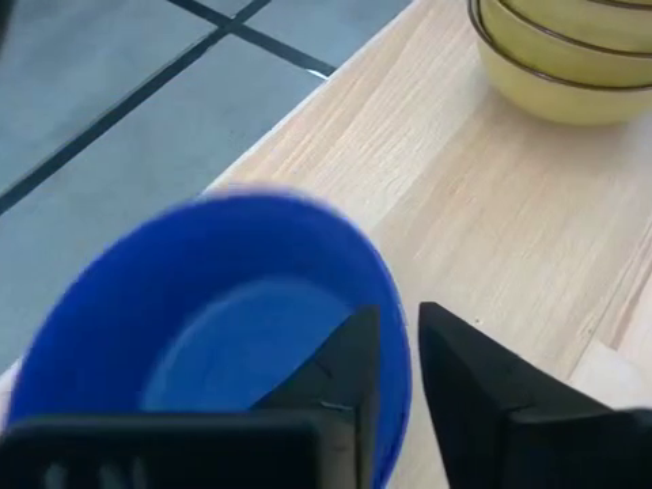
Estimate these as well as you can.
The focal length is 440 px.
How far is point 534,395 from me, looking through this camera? 6.0 cm
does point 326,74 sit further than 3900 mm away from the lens no
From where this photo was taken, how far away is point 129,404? 15.8 cm
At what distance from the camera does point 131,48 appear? 200.5 cm
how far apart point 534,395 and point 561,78 18.6 cm
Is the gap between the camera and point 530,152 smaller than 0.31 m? yes
